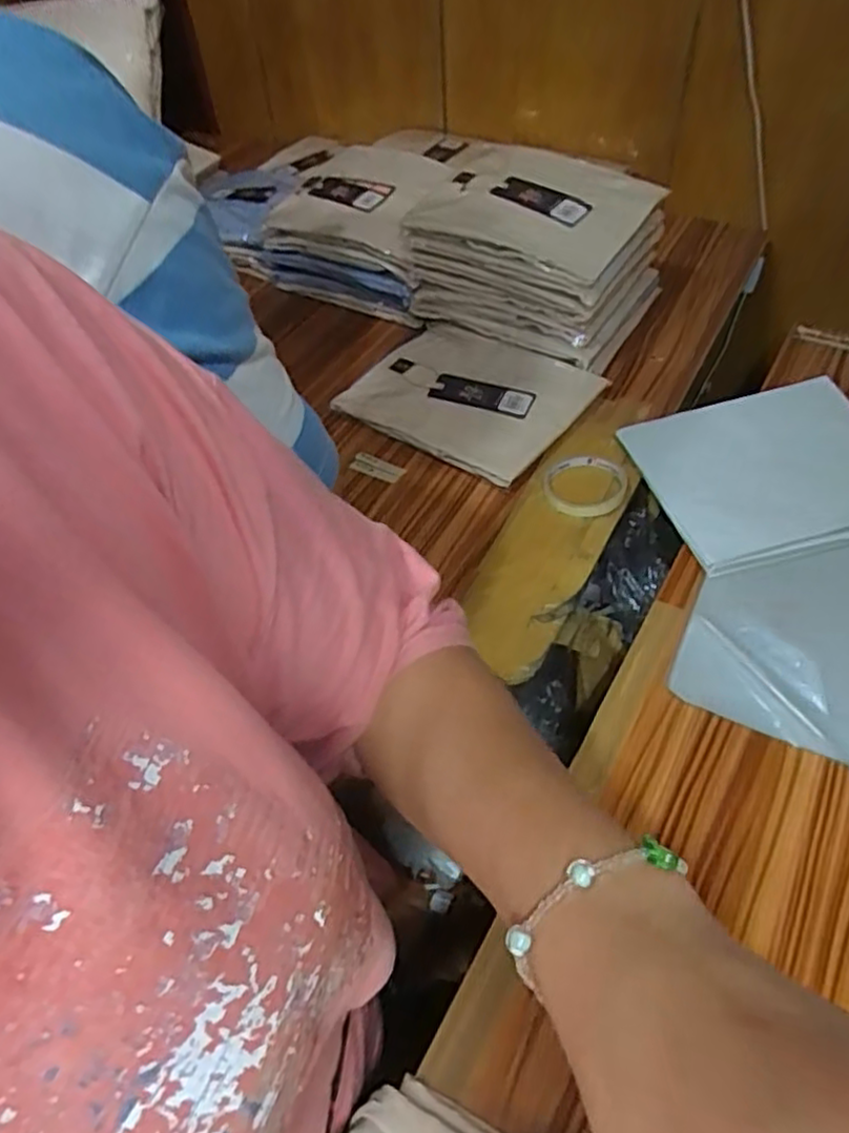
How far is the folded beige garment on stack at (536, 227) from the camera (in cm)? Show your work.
Endpoints: (403, 228), (666, 190)
Actual size ~ 31.3 cm
Size in pixels = sqrt((666 - 403)**2 + (228 - 190)**2) = 266 px
Focal length ~ 690 px
Depth = focal length * actual size / size in pixels = 690 * 31.3 / 266 = 81.2 cm
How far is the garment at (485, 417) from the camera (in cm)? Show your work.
Endpoints: (332, 407), (606, 382)
Actual size ~ 32.3 cm
Size in pixels = sqrt((606 - 332)**2 + (407 - 382)**2) = 275 px
Depth = focal length * actual size / size in pixels = 690 * 32.3 / 275 = 81.0 cm
